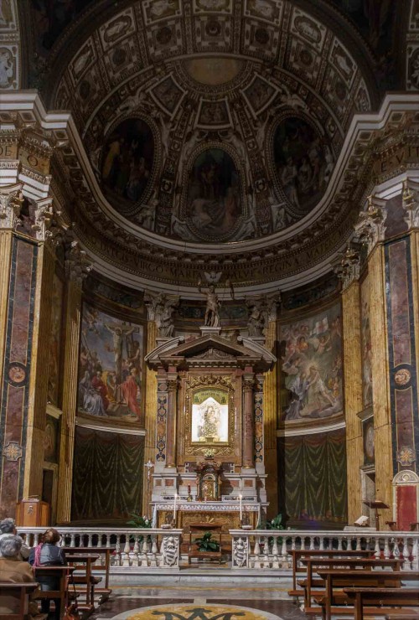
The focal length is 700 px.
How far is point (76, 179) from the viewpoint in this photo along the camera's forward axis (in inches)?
771

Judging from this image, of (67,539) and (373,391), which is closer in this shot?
(67,539)

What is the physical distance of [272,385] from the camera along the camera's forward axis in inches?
913

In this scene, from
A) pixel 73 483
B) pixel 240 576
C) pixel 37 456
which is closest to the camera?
pixel 240 576

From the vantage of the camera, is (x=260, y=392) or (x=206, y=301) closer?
(x=260, y=392)

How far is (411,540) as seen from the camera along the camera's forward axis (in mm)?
12625

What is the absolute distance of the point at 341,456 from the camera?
1994 centimetres

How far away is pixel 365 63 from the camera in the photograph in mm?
18062

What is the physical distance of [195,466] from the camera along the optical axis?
18.9 m

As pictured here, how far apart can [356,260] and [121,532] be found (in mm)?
10547

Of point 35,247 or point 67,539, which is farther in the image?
point 35,247

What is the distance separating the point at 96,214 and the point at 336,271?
7515mm

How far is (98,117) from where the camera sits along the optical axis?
2170 cm

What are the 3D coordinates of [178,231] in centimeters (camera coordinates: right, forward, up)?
(-111, 2531, 285)

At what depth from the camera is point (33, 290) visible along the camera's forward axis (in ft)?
53.8

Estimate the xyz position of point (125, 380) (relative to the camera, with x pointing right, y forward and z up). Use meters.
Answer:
(-2.74, 22.61, -2.30)

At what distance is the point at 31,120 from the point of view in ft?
56.2

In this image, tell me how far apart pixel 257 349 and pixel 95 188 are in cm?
692

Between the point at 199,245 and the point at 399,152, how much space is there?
31.4 ft

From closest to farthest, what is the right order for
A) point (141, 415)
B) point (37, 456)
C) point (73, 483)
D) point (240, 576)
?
point (240, 576) < point (37, 456) < point (73, 483) < point (141, 415)

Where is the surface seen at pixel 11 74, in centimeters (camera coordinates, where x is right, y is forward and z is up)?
(-499, 1752, 592)

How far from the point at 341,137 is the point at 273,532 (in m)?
12.7

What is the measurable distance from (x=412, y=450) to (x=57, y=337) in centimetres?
977
